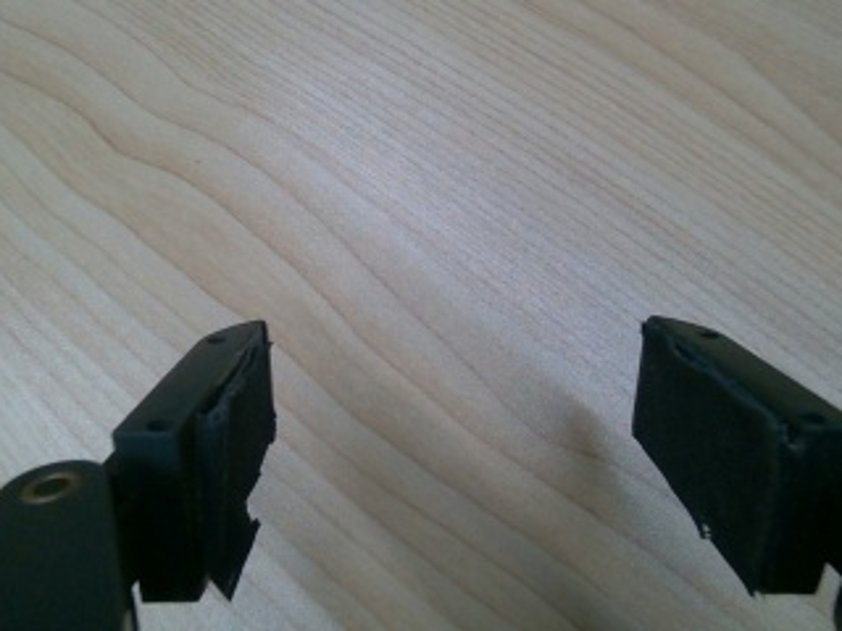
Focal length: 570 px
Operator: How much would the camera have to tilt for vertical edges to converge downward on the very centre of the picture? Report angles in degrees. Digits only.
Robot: 20
